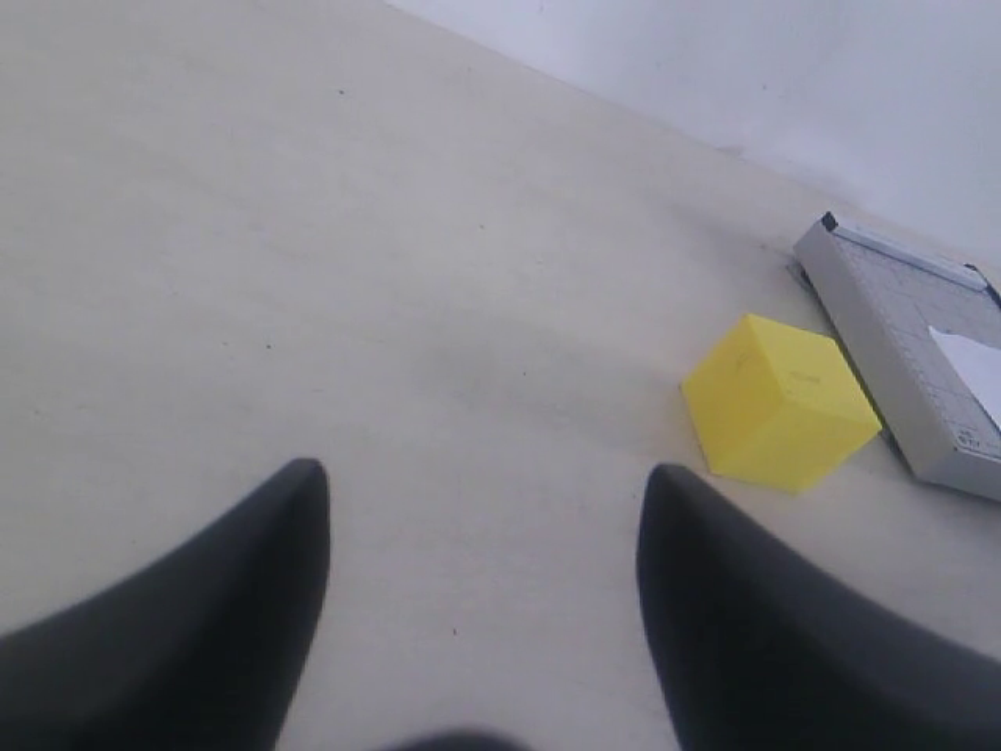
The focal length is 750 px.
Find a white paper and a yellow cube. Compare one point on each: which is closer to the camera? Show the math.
White paper: pixel (972, 354), depth: about 53.3 cm
Yellow cube: pixel (776, 404), depth: about 35.4 cm
Compare the depths: 35.4 < 53.3
Closer to the camera: yellow cube
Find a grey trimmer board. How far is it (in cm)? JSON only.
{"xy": [900, 298], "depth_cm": 54.6}
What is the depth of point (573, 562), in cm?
31.4
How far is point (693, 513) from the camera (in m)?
0.099
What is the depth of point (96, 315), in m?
0.298
